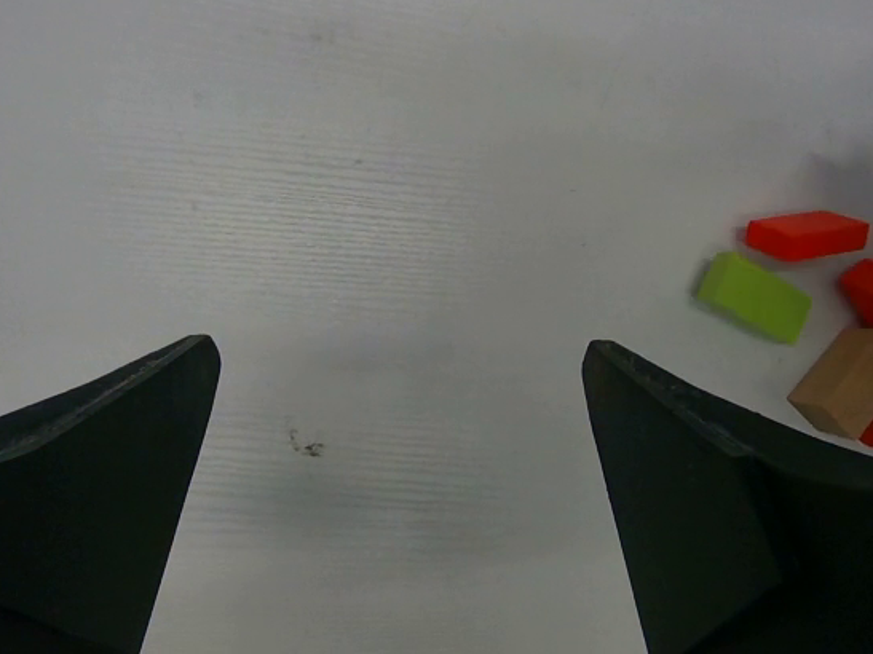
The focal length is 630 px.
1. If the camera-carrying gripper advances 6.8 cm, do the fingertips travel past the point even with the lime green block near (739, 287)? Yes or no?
No.
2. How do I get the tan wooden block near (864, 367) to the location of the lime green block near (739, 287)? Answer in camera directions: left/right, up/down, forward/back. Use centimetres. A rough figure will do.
left: 6, up: 4 and back: 0
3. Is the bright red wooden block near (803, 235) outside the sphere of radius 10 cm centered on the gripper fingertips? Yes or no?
Yes.
